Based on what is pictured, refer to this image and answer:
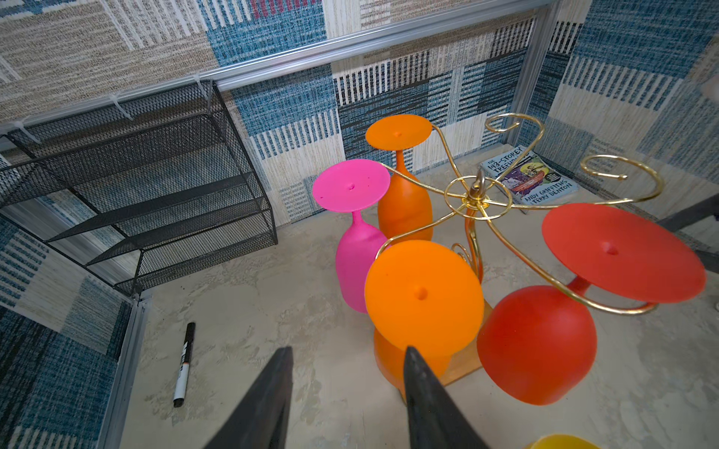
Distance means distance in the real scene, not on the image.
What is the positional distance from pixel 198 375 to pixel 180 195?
330mm

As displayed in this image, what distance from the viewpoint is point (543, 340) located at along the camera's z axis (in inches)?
8.02

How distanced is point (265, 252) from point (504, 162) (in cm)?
70.9

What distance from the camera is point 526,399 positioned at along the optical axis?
9.24 inches

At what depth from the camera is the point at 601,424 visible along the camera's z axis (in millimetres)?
352

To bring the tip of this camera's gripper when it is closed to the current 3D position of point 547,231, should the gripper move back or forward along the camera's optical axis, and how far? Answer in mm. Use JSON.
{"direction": "forward", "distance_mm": 77}

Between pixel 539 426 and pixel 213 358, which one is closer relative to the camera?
pixel 539 426

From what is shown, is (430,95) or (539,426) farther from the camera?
(430,95)

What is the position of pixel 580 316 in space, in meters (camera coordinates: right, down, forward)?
(0.183, 0.072, 0.195)

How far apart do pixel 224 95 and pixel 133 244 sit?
0.352 meters

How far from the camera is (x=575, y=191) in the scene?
60.0cm

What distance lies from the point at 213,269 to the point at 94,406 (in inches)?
12.30

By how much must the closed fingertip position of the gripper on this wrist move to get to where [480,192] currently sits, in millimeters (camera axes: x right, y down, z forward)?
(121, -72, 130)

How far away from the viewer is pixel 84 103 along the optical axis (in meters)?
0.401

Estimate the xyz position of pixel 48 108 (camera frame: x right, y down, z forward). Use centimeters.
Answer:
(-49.5, -17.0, 41.8)

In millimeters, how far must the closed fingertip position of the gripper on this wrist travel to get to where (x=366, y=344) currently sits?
414

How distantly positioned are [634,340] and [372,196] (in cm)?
52.8

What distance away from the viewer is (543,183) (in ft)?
2.092

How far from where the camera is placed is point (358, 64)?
1.842ft

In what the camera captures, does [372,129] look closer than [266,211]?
Yes

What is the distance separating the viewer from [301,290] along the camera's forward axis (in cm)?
56.8

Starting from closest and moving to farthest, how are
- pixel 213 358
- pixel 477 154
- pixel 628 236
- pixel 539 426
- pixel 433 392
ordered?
1. pixel 433 392
2. pixel 628 236
3. pixel 539 426
4. pixel 213 358
5. pixel 477 154

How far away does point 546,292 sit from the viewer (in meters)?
0.211

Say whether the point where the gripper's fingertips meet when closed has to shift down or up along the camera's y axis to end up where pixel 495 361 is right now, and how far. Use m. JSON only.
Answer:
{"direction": "down", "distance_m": 0.082}

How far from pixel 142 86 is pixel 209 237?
1.075 feet

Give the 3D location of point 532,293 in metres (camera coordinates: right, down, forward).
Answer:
(0.164, 0.063, 0.219)

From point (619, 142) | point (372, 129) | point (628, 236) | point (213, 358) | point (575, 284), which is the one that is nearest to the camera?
point (628, 236)
